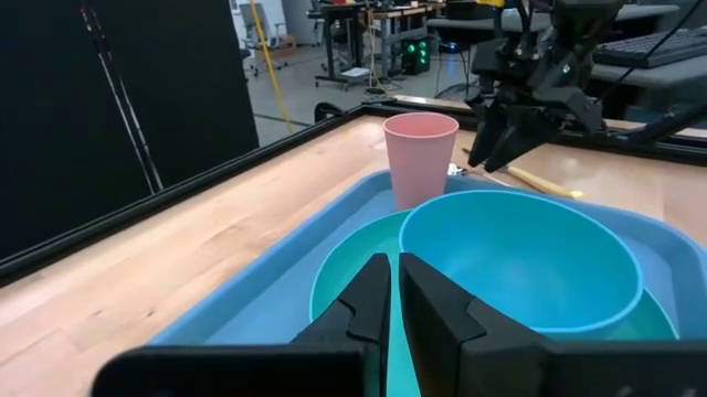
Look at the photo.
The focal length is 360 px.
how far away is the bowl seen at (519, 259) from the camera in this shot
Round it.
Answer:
27 cm
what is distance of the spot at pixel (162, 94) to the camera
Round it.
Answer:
214 cm
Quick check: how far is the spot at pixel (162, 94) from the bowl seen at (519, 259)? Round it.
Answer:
237 cm
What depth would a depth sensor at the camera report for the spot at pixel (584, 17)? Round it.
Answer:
35 cm
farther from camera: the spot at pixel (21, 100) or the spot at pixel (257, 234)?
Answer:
the spot at pixel (21, 100)
